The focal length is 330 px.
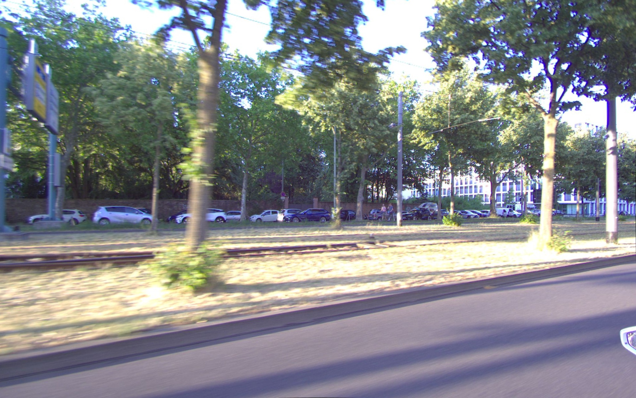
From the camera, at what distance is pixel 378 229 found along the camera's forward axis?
1751cm

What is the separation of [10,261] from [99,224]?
1459cm

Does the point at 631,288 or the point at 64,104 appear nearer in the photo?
the point at 631,288

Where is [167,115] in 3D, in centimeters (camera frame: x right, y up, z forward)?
(-613, 330, 1307)

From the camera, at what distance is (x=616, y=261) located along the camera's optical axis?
8428 millimetres

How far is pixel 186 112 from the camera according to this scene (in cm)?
499

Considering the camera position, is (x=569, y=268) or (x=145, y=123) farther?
(x=145, y=123)

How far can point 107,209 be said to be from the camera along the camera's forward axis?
2468cm

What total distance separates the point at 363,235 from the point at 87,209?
33.2 m

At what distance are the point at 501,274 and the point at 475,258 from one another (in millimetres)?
1813

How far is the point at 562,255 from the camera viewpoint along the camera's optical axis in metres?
8.29

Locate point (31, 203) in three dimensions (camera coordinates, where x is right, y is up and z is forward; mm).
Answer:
(-28252, -174, 31930)

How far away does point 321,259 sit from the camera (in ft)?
25.9

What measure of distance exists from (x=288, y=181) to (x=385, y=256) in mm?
61660

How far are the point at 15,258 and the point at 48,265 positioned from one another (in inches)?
69.5

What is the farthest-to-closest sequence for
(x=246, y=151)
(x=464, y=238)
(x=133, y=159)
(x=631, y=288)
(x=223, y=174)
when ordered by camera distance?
(x=223, y=174) → (x=133, y=159) → (x=246, y=151) → (x=464, y=238) → (x=631, y=288)

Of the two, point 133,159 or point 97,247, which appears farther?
point 133,159

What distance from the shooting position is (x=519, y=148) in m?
31.2

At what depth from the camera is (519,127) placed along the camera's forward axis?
28.6 meters

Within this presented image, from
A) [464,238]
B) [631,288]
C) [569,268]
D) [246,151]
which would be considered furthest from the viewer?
[246,151]

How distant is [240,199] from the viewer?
2975 centimetres

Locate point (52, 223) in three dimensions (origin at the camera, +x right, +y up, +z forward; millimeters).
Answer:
(-15989, -1253, 19454)

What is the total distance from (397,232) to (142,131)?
65.6 feet
